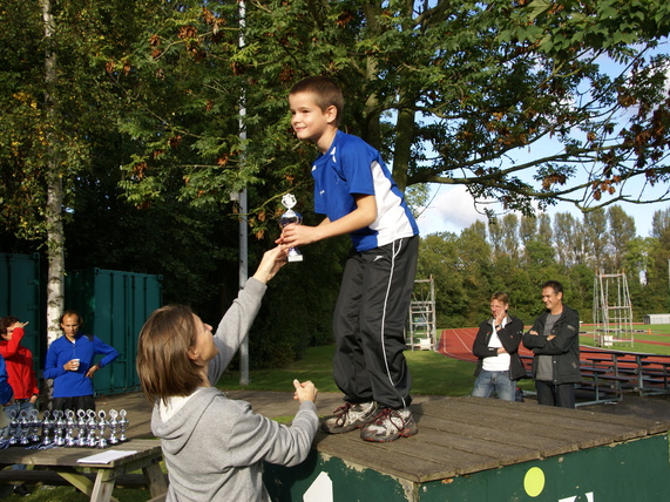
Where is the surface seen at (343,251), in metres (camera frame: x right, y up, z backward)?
(0.35, -0.02, -27.09)

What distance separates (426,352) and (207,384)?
29917mm

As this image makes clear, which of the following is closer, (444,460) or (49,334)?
(444,460)

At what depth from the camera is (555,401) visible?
26.8 feet

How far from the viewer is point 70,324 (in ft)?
25.9

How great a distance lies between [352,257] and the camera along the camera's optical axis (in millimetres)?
3663

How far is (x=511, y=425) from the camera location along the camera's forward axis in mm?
3573

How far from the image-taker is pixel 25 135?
10104mm

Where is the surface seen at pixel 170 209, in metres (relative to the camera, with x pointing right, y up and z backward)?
(-4.83, 1.23, -18.93)

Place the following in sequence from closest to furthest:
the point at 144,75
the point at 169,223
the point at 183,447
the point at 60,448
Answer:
the point at 183,447
the point at 60,448
the point at 144,75
the point at 169,223

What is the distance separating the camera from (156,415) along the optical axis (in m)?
2.75

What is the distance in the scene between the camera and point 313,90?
3401 millimetres

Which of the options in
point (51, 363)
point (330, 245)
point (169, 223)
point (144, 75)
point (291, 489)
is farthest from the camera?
point (330, 245)

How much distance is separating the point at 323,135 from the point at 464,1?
6.06 meters

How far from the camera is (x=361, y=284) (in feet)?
11.8

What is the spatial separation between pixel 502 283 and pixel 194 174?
70791 millimetres

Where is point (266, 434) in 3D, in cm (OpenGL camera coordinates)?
(-28, -76, -265)

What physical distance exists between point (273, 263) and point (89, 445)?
309 cm

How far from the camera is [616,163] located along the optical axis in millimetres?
10219

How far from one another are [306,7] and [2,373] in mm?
6176

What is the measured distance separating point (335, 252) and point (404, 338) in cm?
2245

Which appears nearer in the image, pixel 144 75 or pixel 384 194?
pixel 384 194

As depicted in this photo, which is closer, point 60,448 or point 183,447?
point 183,447
